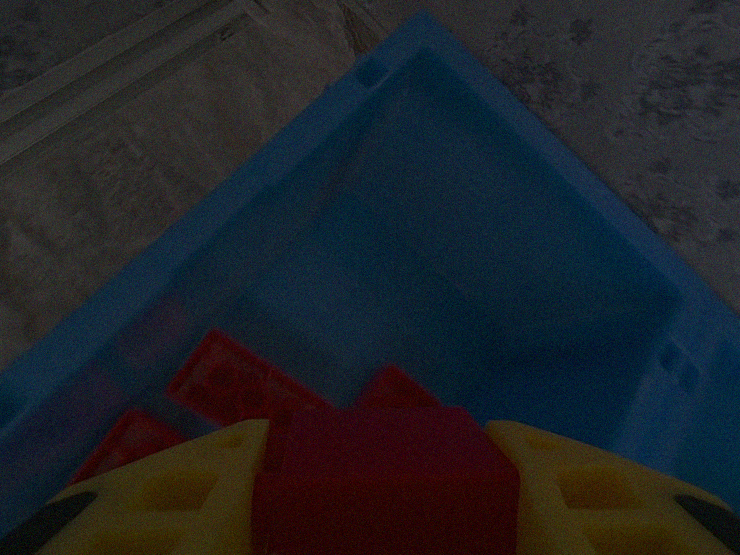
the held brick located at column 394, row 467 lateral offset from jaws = right: 0.002 m
